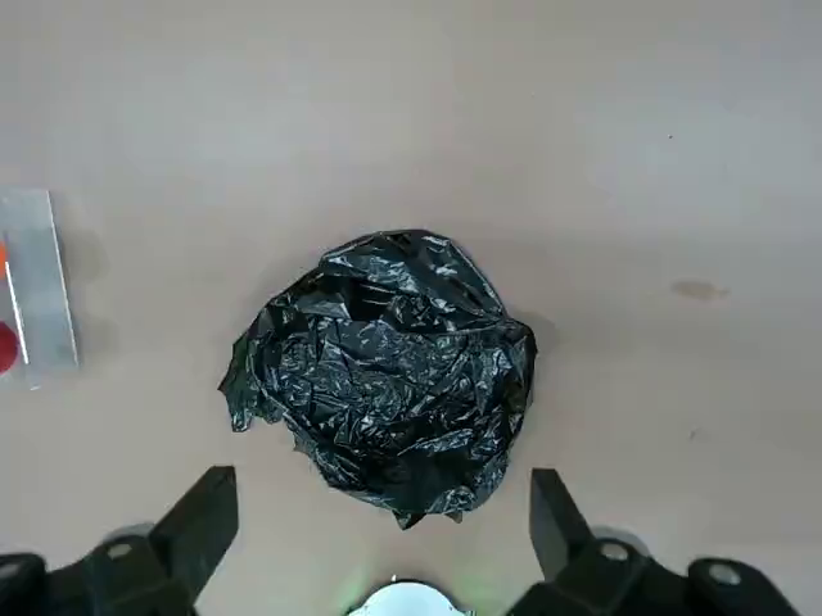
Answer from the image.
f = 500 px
how wide would u say the black bag is
A: 6.2 in B: 28.8 in C: 13.3 in
-> C
